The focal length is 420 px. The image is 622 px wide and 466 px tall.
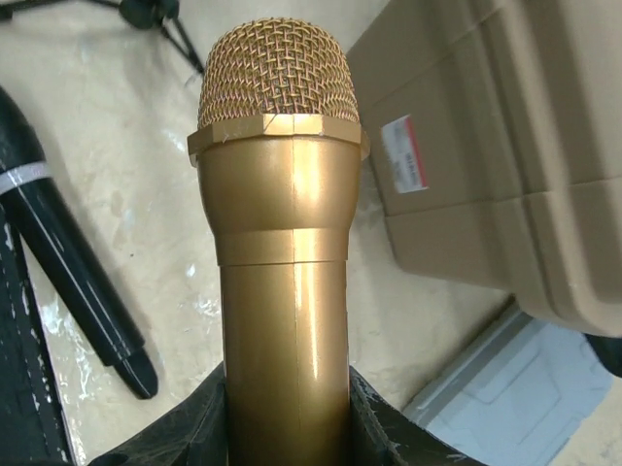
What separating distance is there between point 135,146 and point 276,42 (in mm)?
243

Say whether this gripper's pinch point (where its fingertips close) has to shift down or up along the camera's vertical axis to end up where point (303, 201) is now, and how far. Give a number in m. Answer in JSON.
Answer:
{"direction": "up", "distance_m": 0.035}

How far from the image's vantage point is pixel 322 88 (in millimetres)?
92

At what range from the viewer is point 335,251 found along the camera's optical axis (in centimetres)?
9.1

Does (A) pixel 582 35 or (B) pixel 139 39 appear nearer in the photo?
(A) pixel 582 35

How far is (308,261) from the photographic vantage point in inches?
3.44

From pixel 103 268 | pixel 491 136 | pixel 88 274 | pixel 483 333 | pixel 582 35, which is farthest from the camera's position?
pixel 483 333

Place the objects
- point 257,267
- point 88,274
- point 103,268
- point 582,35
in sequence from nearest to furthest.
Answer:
point 257,267, point 582,35, point 88,274, point 103,268

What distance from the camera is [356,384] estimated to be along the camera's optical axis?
9.7cm

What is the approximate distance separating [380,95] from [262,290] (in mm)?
283

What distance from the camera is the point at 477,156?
0.25 metres

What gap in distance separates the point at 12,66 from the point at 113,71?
62mm

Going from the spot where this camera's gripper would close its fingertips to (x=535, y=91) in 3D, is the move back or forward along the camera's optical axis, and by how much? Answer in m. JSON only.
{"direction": "forward", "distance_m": 0.051}

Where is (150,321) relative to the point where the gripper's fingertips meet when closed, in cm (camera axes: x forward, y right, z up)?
(16.3, -11.3, -3.9)

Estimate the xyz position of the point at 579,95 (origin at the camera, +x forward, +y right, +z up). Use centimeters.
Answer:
(18.7, 11.6, 6.0)

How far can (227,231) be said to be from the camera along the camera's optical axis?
89 millimetres

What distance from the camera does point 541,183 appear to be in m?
0.21

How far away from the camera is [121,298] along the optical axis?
29.9cm

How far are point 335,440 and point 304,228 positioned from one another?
0.04 m

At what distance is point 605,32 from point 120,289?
0.31 meters

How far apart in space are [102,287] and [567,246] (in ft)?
0.88

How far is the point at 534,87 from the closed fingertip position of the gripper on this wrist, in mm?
155

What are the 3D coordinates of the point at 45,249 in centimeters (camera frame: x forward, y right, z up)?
(25.6, -16.7, -1.0)

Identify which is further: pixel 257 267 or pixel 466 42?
pixel 466 42

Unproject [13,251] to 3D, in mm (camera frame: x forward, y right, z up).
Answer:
(275, -202, -13)

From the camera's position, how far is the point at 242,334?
8.9 cm

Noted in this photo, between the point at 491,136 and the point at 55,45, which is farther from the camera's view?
the point at 55,45
